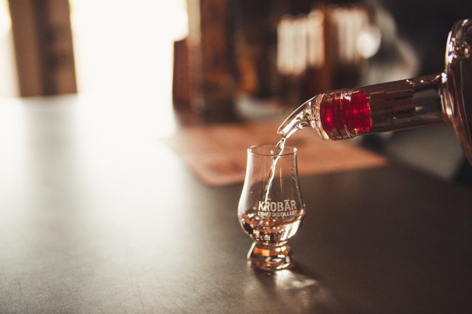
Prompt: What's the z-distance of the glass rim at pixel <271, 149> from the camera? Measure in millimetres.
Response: 587 mm

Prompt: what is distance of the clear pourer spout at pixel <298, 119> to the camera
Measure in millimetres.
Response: 547 mm

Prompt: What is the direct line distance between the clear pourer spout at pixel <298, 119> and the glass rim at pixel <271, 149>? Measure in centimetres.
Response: 4.8 cm

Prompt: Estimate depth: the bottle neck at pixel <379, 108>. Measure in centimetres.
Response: 51.6 cm

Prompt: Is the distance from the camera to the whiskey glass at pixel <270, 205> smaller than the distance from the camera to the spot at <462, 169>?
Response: yes

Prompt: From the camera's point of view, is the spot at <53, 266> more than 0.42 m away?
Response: yes

